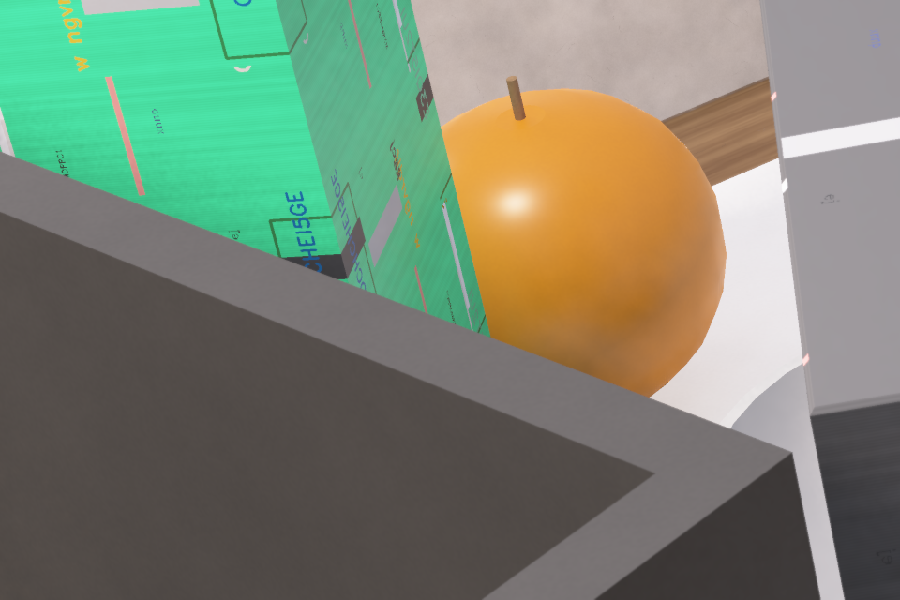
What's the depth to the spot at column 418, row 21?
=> 230.6 centimeters
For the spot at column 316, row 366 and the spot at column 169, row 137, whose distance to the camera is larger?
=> the spot at column 169, row 137
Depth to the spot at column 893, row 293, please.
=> 49.6 centimeters
